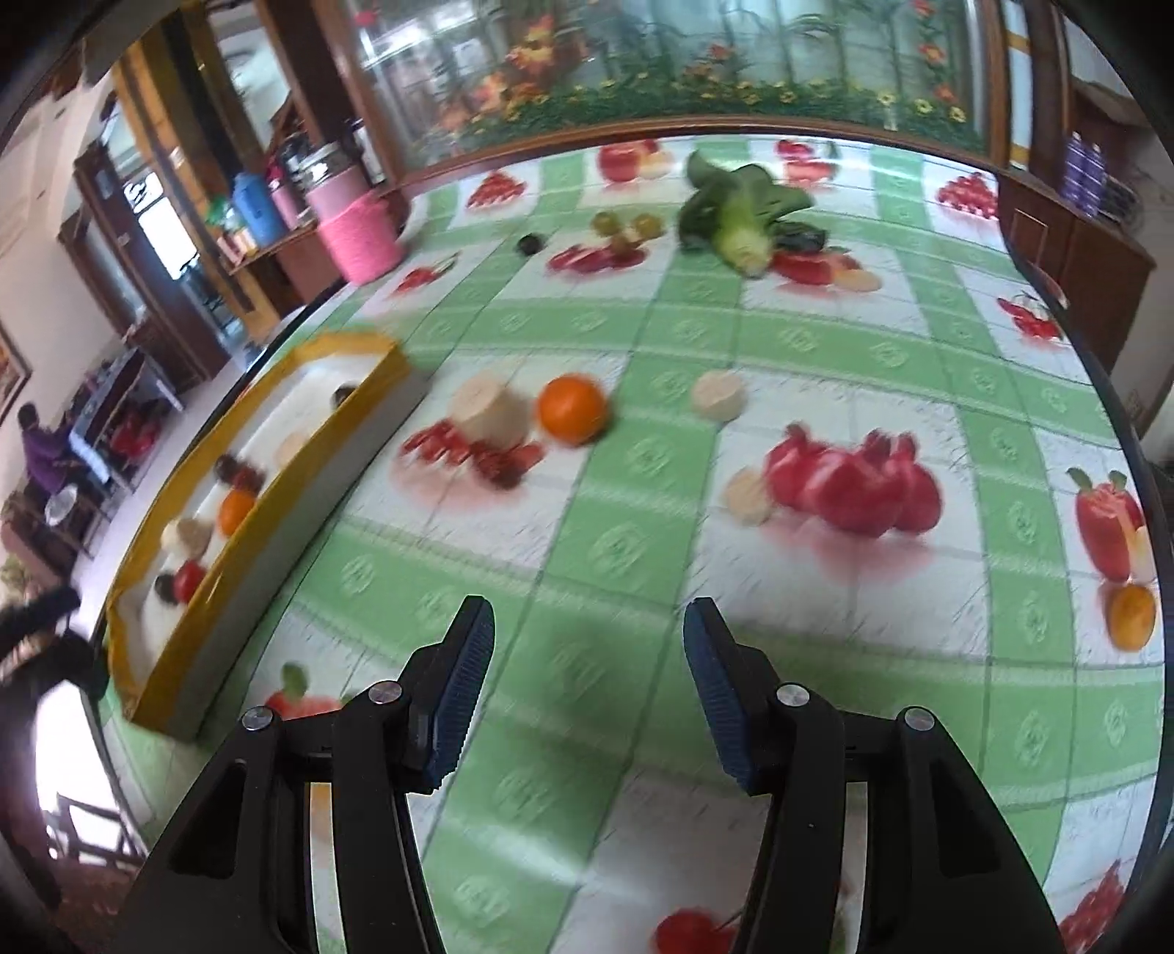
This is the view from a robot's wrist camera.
Estimate depth: the pale round slice at pixel column 719, row 392.

7.9 inches.

How wide is the small orange at pixel column 572, row 402 from the gripper's point of view?

1.3 inches.

